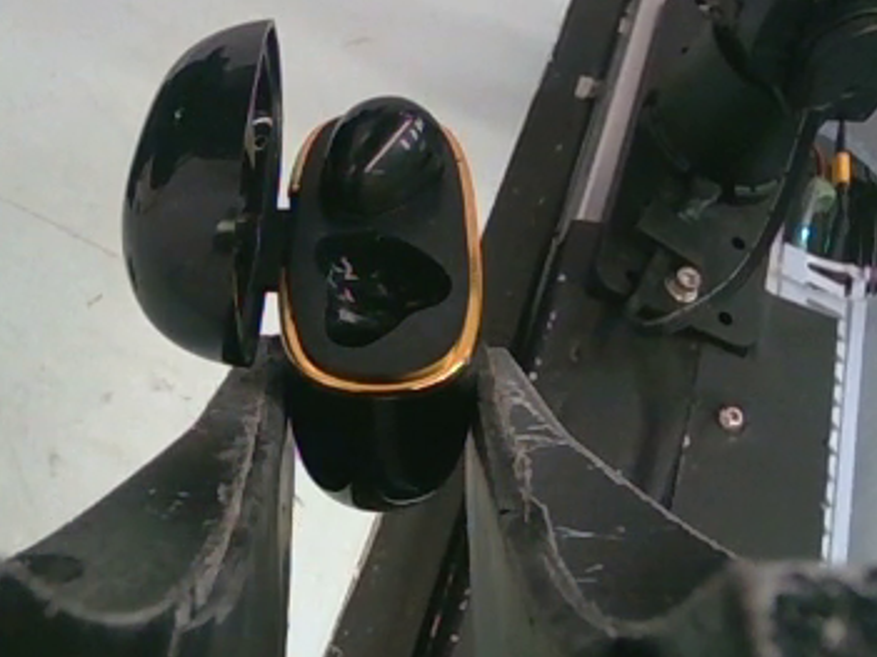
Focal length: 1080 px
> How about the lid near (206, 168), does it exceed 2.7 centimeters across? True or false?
false
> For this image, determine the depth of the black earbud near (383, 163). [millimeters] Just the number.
130
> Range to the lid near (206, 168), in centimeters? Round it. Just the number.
11
